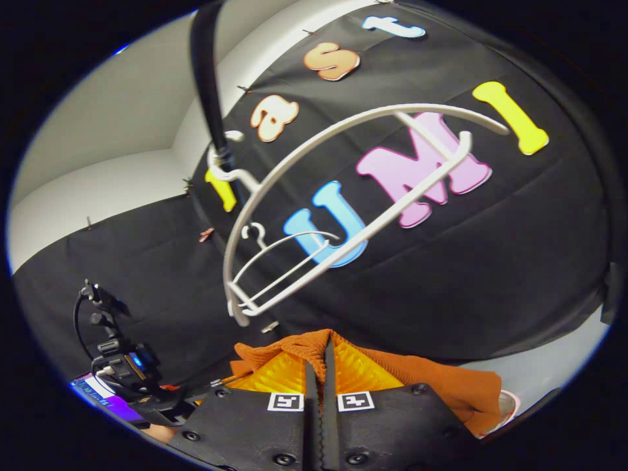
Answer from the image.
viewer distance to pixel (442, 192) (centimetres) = 52
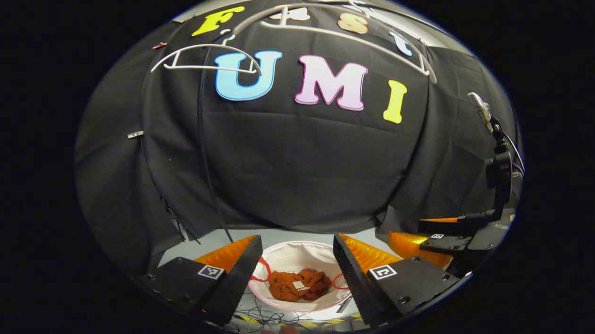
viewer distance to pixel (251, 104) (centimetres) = 59
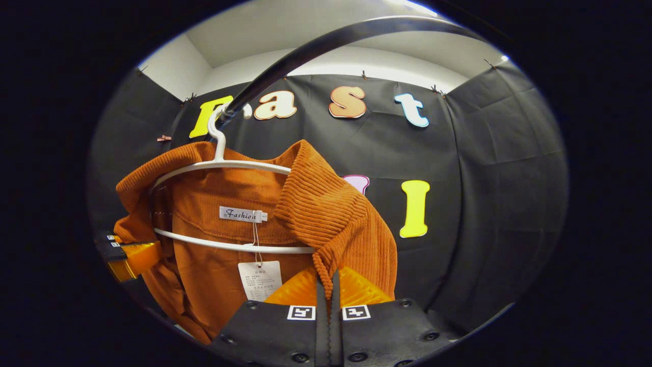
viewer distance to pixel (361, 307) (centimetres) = 6
